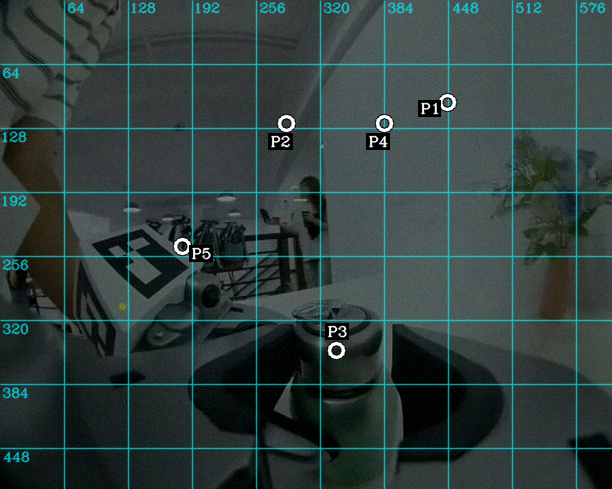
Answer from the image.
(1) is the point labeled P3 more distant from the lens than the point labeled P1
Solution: no
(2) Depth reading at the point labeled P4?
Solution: 0.65 metres
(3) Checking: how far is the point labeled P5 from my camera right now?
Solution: 1.56 metres
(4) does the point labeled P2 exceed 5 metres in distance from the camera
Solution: no
